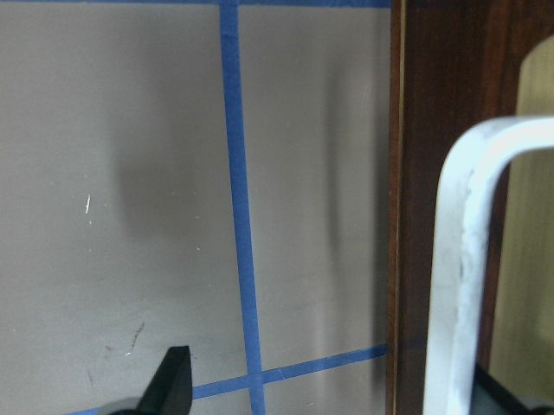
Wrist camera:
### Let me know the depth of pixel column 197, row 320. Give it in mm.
Roughly 254 millimetres from the viewpoint.

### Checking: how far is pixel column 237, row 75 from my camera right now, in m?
About 0.225 metres.

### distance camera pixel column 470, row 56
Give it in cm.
Somewhere near 18.2 centimetres.

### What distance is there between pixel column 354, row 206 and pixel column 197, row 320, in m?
That's roughly 0.125 metres.

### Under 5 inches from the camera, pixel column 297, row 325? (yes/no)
No

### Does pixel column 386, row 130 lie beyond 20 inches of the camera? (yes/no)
No

